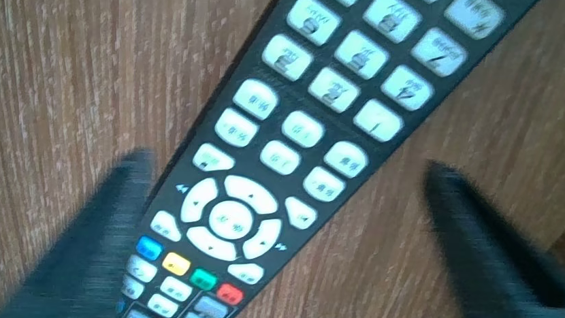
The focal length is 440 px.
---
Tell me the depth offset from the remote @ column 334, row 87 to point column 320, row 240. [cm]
4.6
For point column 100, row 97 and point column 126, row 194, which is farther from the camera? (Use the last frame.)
point column 100, row 97
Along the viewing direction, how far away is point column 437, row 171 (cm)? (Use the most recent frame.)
11.1
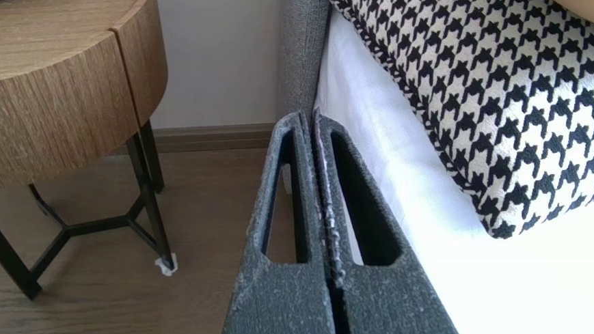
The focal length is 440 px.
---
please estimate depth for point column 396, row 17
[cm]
36.5
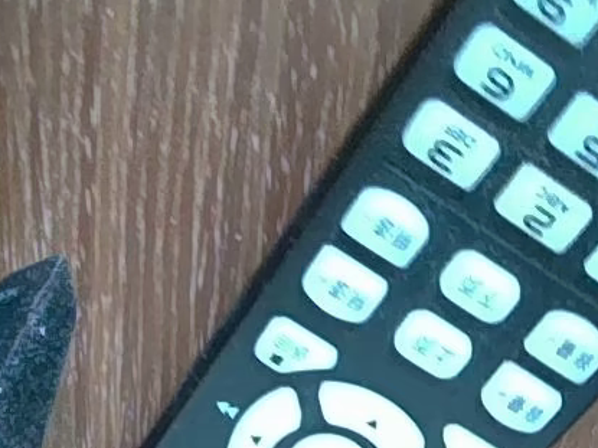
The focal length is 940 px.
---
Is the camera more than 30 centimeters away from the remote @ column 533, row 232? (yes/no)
no
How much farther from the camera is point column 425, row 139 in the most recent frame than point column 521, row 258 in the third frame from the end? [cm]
3.0
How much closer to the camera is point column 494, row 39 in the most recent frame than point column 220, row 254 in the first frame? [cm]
3.1
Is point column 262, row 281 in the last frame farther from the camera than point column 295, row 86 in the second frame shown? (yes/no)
no
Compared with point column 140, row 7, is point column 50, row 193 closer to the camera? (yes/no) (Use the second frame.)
no
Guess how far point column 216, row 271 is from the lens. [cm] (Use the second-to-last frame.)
102.3
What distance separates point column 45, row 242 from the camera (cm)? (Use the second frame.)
102.5
